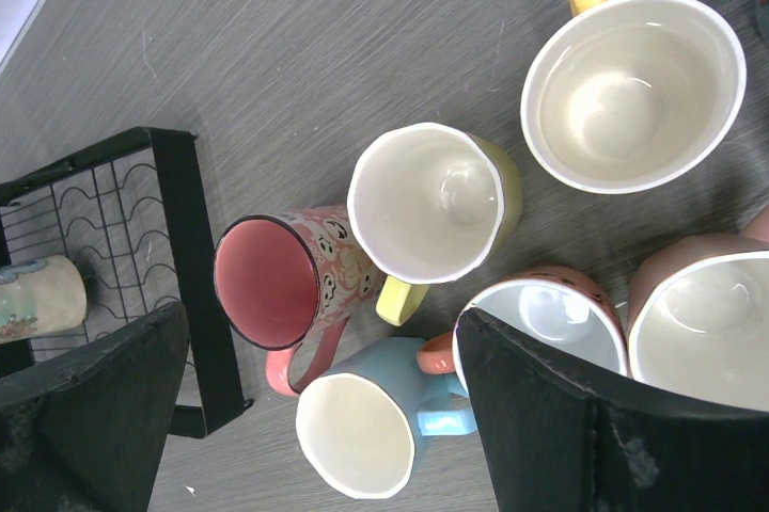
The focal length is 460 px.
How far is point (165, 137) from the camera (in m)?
0.403
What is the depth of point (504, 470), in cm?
11.1
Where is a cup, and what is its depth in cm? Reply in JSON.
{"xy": [435, 189], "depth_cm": 31.5}
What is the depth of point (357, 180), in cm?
25.1
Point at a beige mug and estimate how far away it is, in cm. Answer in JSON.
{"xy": [708, 288], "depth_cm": 26.6}
